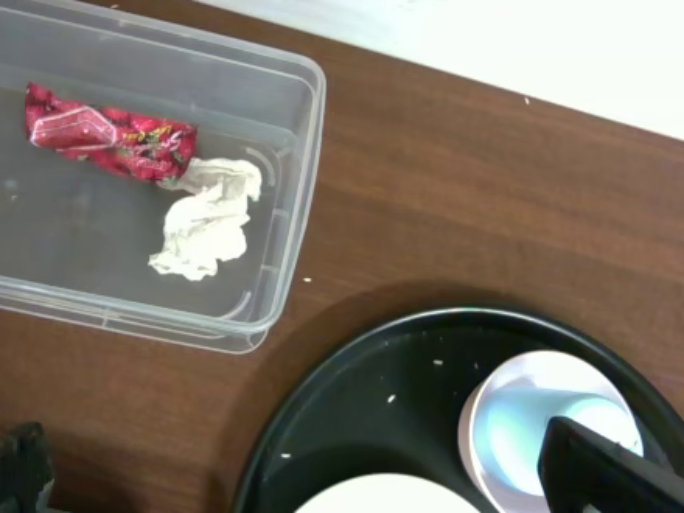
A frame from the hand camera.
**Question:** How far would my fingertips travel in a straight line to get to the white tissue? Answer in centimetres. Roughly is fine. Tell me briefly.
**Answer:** About 29 centimeters straight-line.

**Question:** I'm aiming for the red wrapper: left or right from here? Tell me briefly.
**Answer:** My answer: left.

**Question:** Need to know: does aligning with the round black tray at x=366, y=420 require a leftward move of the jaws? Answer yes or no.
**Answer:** no

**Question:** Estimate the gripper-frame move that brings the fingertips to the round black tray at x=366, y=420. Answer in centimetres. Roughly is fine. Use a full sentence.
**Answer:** Move the gripper 5 centimeters right, 19 centimeters down and 21 centimeters forward.

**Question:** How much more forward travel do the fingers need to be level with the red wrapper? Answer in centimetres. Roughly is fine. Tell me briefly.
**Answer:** Roughly 32 centimeters ahead of the tips.

